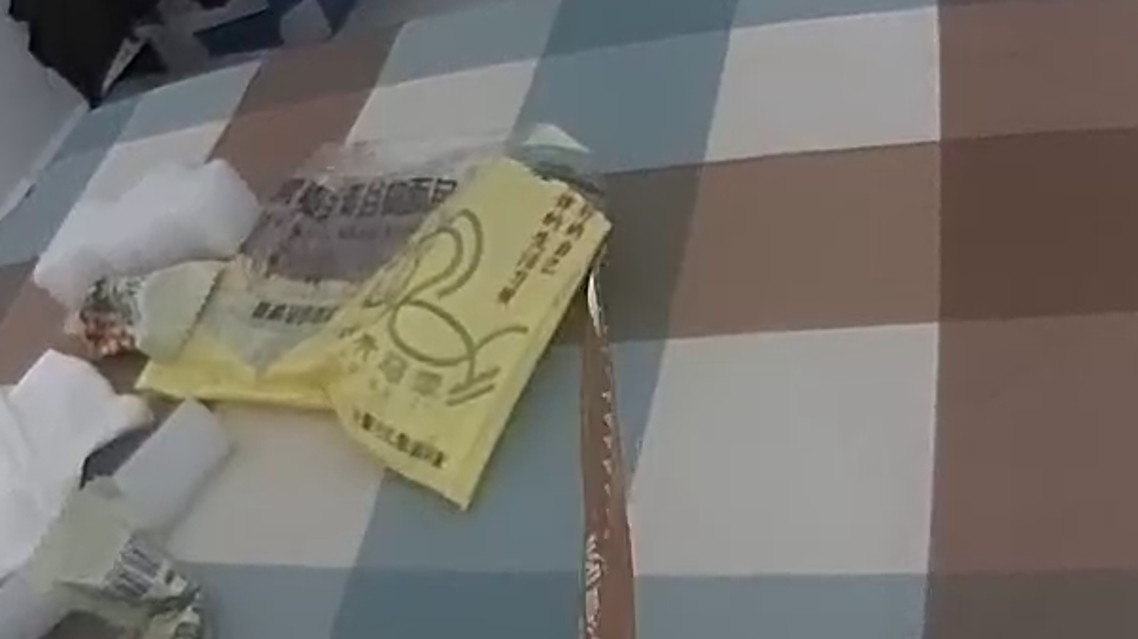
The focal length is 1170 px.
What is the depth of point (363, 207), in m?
0.324
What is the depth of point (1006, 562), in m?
0.210
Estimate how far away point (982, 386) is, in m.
0.235
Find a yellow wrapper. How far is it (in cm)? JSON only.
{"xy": [426, 363], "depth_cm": 27.0}
